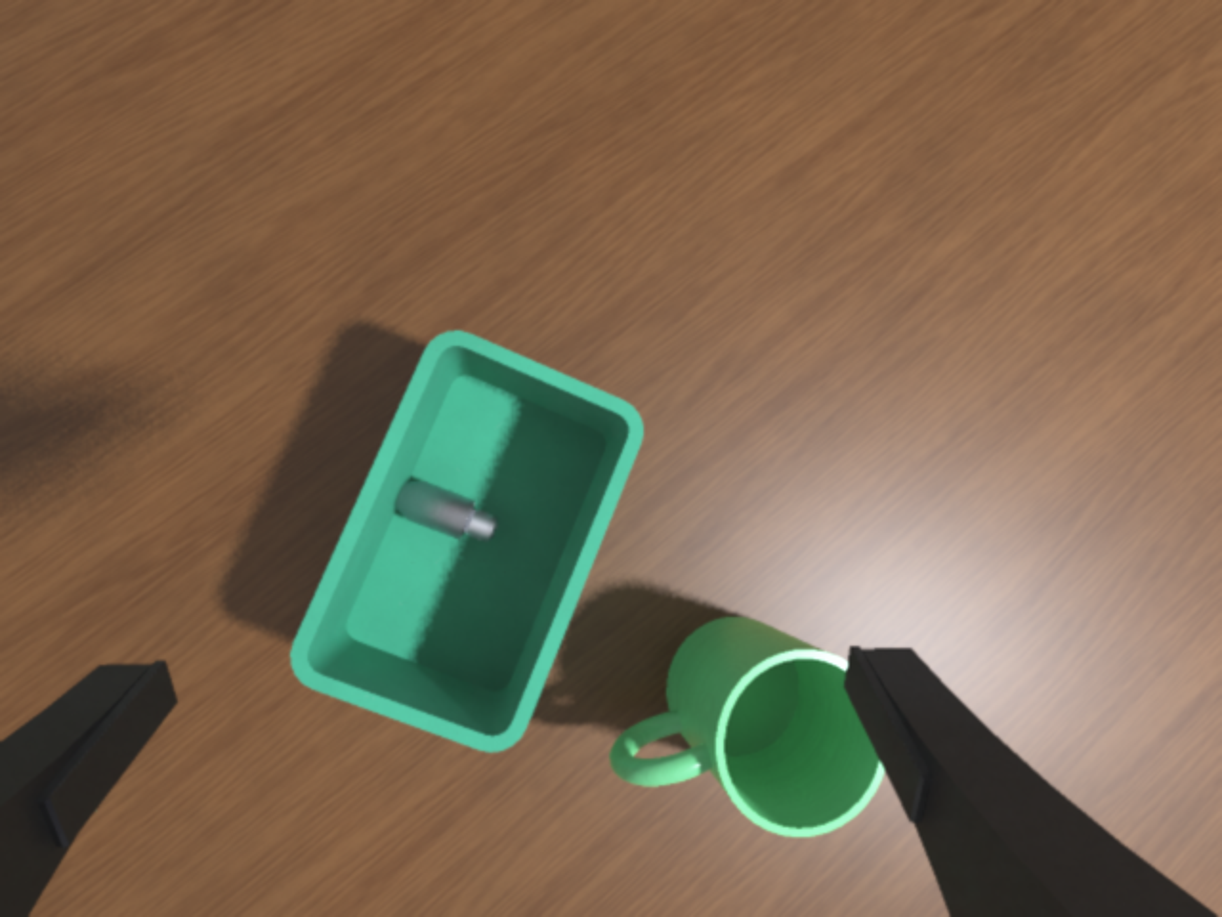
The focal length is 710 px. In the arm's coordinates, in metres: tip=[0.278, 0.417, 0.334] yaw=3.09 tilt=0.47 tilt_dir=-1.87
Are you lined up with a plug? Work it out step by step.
Plug: pixel (445, 511)
Going straight down, the gripper lands at: (506, 548)
Error right in the image ≈ -0.027 m
Error up in the image ≈ 0.019 m
Image right, in the arm's axes = (cos(yaw), sin(yaw)) = (cos(3.09), sin(3.09)) = (-0.999, 0.052)
Image up, in the arm's axes = (-sin(yaw), cos(yaw)) = (-0.052, -0.999)
Move = error right × image right + error up × image up = -0.027 × (-0.999, 0.052) + 0.019 × (-0.052, -0.999) = (0.026, -0.020) m
Goal = tip + move = (0.278, 0.417) + (0.026, -0.020) = (0.304, 0.397) m
Length of the move = √(0.026² + (-0.020)²) = 0.033 m
Lined up (within 0.02 m)? 0.033 ≥ 0.02, so no
